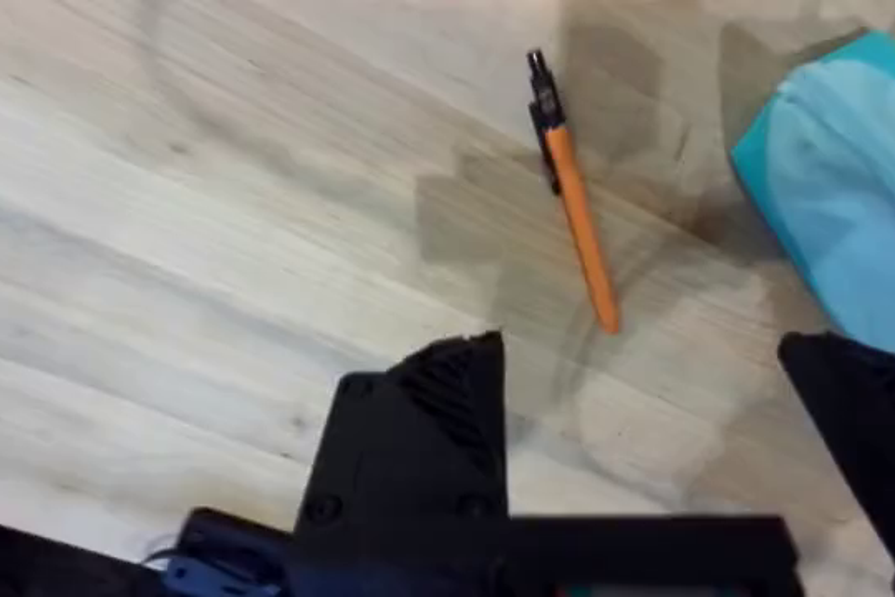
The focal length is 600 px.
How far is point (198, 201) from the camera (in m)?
0.287
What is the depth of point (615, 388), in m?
0.343
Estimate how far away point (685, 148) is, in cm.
28.3
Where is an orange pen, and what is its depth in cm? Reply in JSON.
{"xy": [547, 110], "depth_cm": 26.5}
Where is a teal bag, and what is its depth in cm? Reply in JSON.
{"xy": [894, 198], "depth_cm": 21.2}
